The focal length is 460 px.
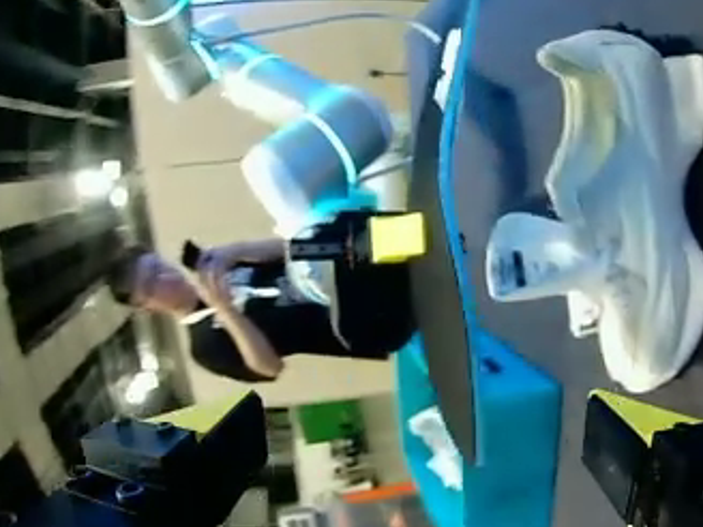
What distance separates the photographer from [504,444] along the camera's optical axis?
510 millimetres

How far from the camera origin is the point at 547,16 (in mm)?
434

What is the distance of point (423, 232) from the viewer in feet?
0.812

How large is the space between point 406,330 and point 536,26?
398 millimetres

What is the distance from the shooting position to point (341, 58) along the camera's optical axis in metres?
2.080

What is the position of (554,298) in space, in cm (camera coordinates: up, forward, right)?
(-4.6, 51.0, 24.4)

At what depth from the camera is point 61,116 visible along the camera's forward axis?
4.704 metres

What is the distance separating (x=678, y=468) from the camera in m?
0.056

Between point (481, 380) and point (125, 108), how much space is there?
6.379m

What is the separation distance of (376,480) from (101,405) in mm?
4112

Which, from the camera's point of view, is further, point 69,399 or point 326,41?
point 69,399

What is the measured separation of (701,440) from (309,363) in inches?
109.54

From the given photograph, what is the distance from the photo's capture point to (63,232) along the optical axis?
5.009m

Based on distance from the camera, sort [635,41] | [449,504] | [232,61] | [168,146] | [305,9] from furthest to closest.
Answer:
[168,146], [305,9], [449,504], [232,61], [635,41]

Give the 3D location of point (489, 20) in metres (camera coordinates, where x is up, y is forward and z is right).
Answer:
(0.362, 0.581, 0.196)

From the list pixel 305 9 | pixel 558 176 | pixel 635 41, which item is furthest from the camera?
pixel 305 9

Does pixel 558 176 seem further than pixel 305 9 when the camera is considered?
No

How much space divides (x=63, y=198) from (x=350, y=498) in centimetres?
484.5

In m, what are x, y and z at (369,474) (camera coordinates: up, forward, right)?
(-3.103, 6.162, 0.173)

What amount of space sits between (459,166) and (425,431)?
0.505m

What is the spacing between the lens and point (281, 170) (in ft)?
1.555

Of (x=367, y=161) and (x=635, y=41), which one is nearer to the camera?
(x=635, y=41)

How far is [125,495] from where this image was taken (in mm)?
63
